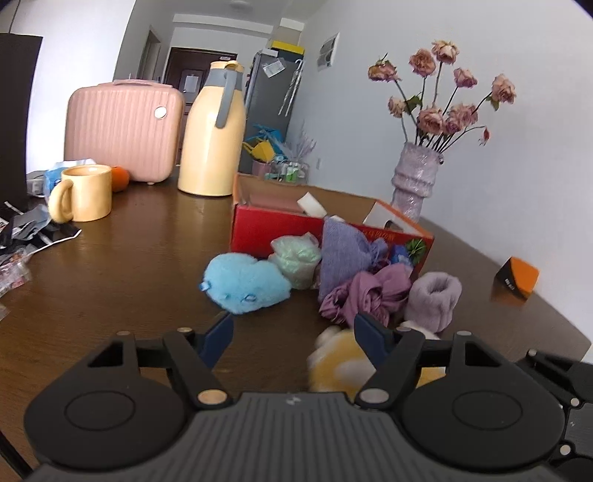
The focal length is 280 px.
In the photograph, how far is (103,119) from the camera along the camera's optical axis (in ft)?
1.534

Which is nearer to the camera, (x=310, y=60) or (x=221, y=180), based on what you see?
(x=221, y=180)

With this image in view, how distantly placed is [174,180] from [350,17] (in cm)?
213.9

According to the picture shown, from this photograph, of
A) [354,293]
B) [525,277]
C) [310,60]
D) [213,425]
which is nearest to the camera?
[213,425]

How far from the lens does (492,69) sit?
0.626 metres

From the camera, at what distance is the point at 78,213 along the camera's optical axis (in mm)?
341

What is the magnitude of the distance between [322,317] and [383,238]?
0.177 metres

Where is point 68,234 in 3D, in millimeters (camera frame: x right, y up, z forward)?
(-327, 18, 301)

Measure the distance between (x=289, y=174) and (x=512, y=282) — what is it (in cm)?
188.7

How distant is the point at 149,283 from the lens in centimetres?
27.1

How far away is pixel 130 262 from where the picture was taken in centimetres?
29.5

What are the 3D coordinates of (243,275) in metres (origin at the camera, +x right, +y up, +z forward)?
(-0.050, -0.027, 0.264)

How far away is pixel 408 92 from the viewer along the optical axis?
1.117m

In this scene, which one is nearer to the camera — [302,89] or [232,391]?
[232,391]

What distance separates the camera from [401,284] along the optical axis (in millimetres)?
302

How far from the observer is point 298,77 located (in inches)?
109.59

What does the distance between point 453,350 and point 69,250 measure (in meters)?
0.403
